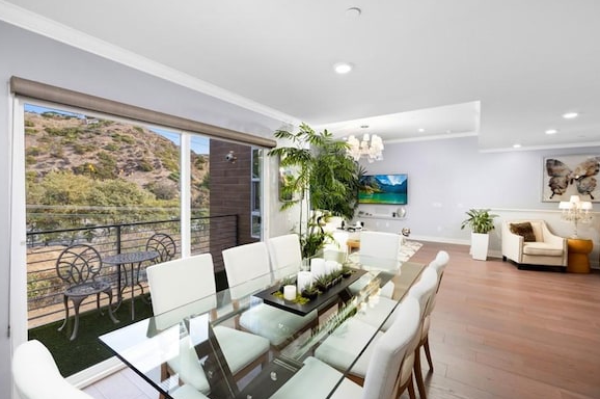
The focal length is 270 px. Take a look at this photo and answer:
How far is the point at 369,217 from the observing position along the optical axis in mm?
8075

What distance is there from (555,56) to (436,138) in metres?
5.16

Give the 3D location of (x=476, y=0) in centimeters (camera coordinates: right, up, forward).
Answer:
(98, 110, 150)

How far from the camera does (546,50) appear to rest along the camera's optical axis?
2003mm

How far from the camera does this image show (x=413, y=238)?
7369mm

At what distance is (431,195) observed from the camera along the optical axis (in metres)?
7.13

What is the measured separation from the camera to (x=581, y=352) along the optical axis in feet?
8.01

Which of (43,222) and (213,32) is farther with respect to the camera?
(43,222)

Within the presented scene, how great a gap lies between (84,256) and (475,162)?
24.9ft

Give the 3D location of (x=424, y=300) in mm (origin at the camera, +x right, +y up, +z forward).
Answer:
(631, -514, 1383)

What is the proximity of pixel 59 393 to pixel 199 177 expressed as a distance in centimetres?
269

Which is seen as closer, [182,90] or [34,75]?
[34,75]

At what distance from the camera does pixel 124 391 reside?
201 centimetres

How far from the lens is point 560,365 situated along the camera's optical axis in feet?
7.45

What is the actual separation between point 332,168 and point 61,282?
126 inches

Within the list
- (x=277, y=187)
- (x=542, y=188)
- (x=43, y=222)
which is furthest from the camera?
(x=542, y=188)

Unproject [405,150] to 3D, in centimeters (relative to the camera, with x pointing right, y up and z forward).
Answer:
(289, 135, 748)

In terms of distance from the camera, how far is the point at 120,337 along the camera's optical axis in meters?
1.47

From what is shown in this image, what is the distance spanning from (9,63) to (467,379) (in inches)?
150

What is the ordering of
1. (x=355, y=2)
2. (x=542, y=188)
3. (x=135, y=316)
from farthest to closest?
1. (x=542, y=188)
2. (x=135, y=316)
3. (x=355, y=2)

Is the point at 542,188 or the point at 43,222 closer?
the point at 43,222

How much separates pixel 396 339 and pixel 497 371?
200 centimetres

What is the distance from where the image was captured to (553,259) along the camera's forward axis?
4.87 metres
